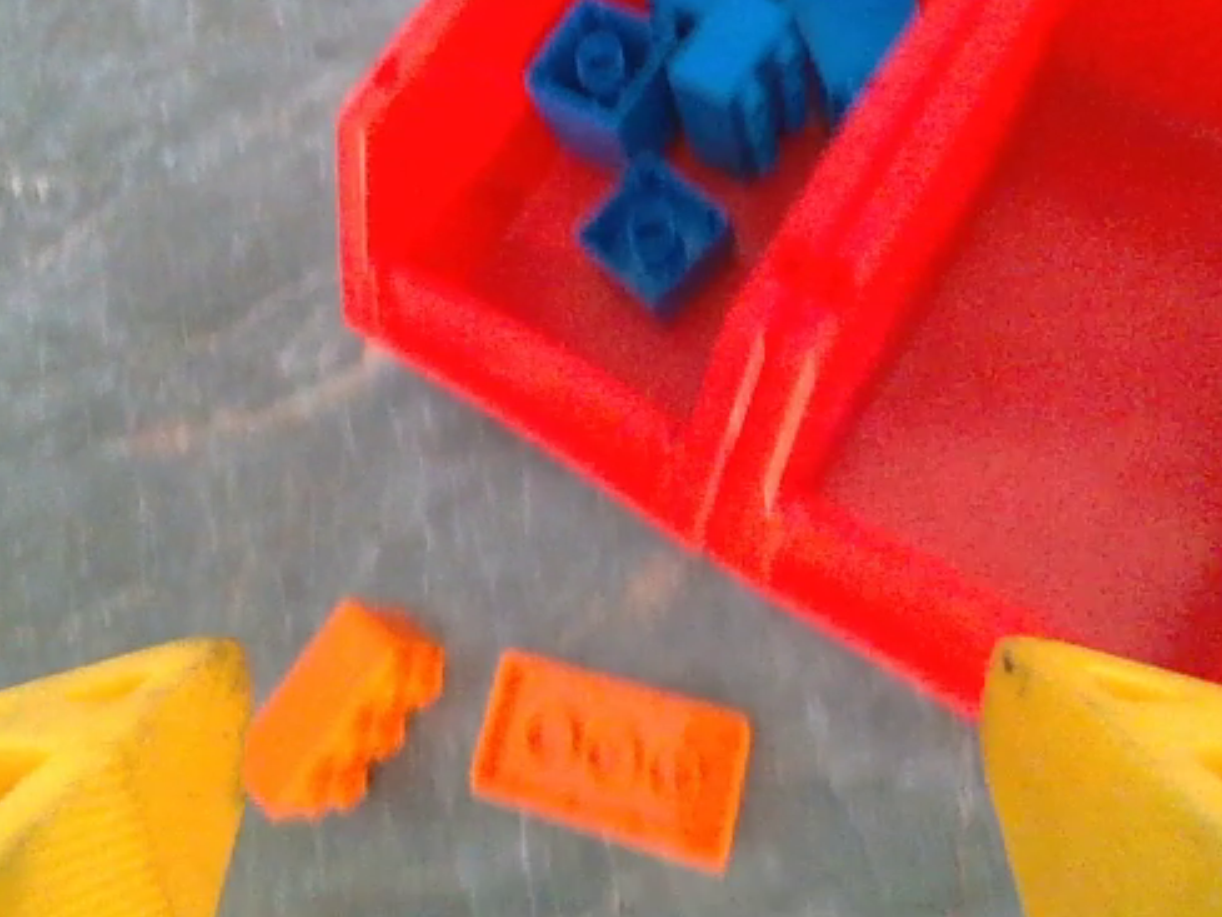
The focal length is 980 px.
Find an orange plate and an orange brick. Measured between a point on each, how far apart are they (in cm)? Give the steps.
Orange plate: at (611, 753), depth ≈ 23.6 cm
Orange brick: at (338, 708), depth ≈ 23.5 cm
Offset across the image ≈ 6.7 cm
Depth offset = 23.6 − 23.5 = 0.1 cm
Distance = √(offset across the image² + depth offset²) = √(6.7² + 0.1²) = 6.7 cm
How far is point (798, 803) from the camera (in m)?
0.23
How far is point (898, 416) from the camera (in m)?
0.25
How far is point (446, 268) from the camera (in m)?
0.28
